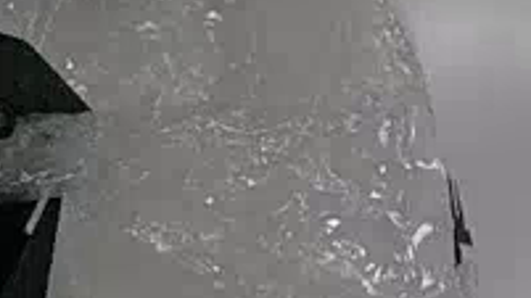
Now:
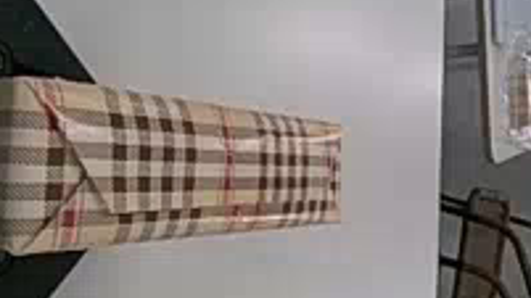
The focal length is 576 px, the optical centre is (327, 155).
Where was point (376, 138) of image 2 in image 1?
[526, 291]
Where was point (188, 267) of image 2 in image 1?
out of view
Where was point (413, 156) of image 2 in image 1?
out of view
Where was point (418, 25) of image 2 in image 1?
out of view
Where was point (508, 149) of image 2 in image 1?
out of view
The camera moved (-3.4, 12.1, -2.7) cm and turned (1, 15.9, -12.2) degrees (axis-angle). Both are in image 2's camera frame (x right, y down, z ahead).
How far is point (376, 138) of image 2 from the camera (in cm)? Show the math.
Same point in image 1: (526, 291)
Lens distortion: small
Without the rotation = (526, 291) rotated by (-1, -15.9, 12.2) degrees = (328, 316)
Disparity in y = 316 - 138 = 178 px
Pixels from centre = 316 - 155 = 161 px
Depth = (focal length * move down - pixels from centre * move ahead) / disparity = (576 * 12.1 - 161 * (-2.7)) / 178 = (6969.6 - (-434.7)) / 178 = 7404.3 / 178 = 41.6 cm
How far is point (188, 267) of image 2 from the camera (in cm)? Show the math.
Same point in image 1: out of view, so can't triangulate
Estimated depth ~ 25.7 cm
